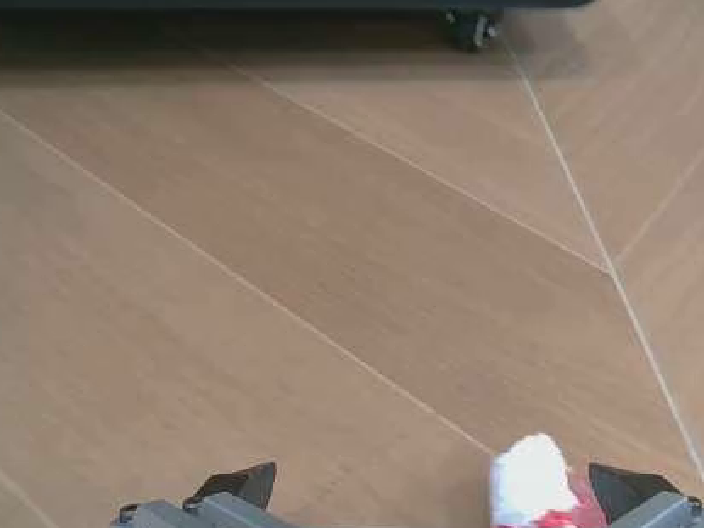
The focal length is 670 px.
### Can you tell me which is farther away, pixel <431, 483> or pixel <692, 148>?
pixel <692, 148>

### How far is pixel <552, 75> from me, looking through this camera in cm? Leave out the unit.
51

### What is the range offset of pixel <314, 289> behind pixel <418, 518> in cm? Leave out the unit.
8

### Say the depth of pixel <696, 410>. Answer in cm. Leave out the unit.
31

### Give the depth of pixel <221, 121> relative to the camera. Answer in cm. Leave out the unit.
45

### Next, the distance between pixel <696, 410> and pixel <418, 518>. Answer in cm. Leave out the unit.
15

